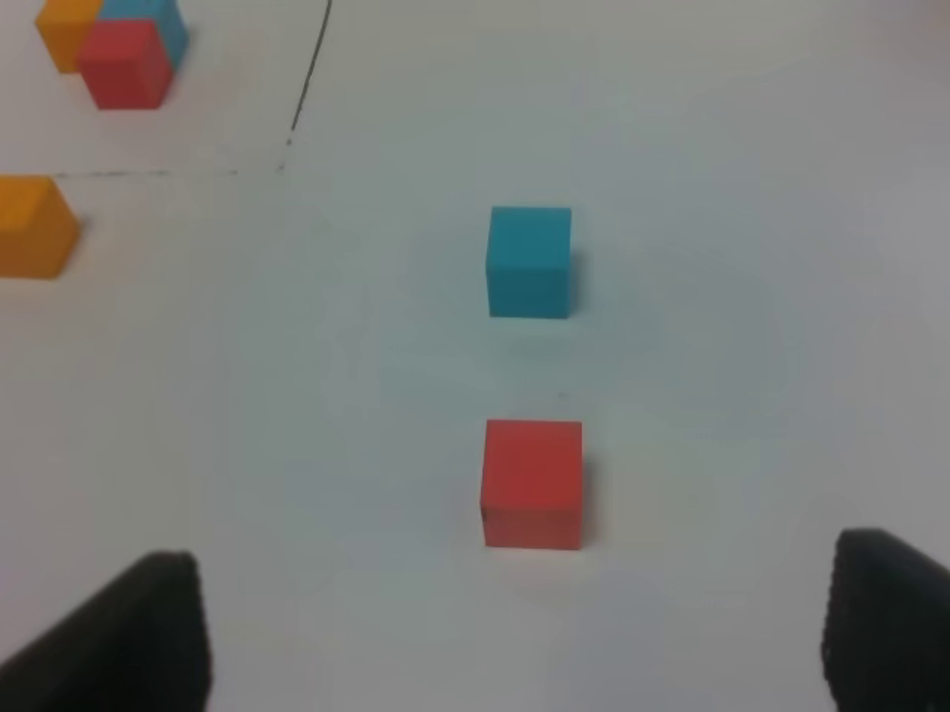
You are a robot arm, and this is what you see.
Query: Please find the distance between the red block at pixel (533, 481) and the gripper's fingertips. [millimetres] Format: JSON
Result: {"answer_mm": 239}
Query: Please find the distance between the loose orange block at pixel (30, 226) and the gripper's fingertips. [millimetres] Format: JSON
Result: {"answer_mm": 436}
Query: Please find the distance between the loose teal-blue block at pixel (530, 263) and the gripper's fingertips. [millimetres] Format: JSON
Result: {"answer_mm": 319}
